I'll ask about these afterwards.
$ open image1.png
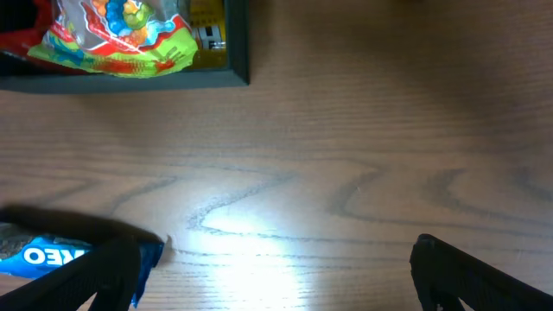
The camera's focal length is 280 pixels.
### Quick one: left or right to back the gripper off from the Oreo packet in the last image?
right

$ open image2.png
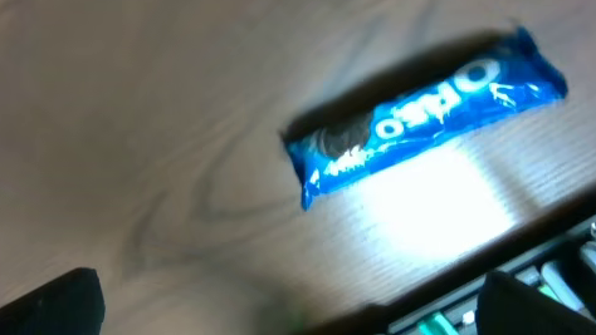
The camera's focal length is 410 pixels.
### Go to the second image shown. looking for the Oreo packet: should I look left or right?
right

